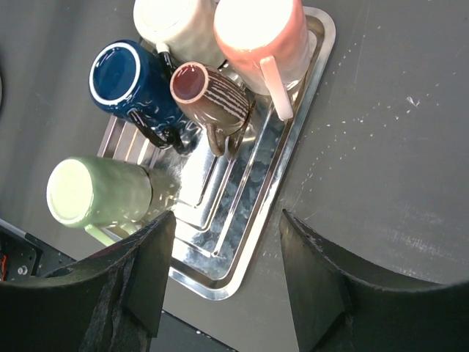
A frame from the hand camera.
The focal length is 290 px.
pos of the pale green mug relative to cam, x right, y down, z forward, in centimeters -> [-14.6, 1.6, 30.1]
